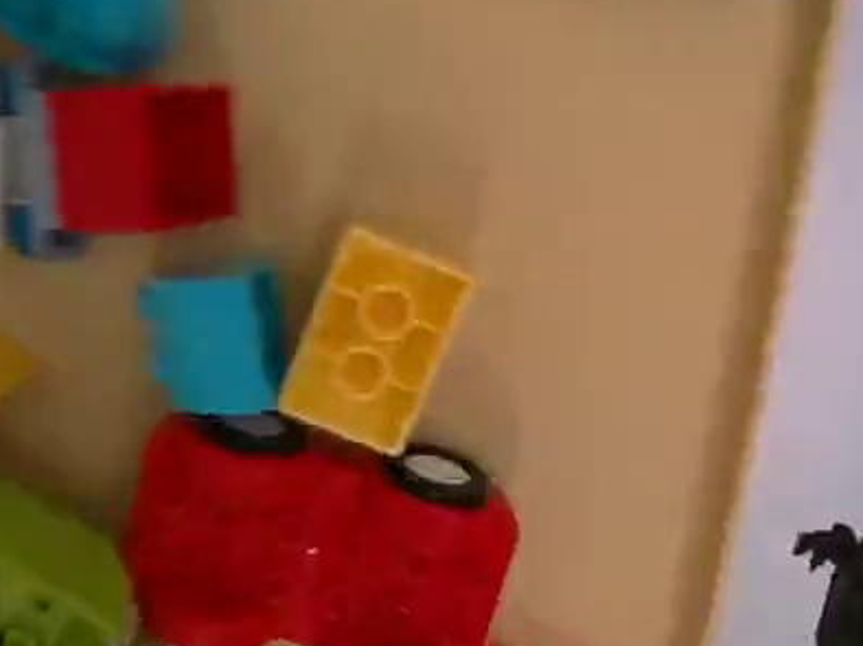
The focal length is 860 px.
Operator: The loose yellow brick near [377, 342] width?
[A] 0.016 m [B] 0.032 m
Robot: B
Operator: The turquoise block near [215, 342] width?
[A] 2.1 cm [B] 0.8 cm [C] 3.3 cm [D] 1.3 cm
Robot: C
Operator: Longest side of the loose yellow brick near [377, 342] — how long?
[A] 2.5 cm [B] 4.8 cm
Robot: B
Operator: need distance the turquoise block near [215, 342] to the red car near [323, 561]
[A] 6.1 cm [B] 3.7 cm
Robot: A
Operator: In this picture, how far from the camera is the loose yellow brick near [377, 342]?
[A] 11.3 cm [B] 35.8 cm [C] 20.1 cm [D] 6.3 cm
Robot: C
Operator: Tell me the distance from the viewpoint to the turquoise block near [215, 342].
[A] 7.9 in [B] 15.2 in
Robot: A
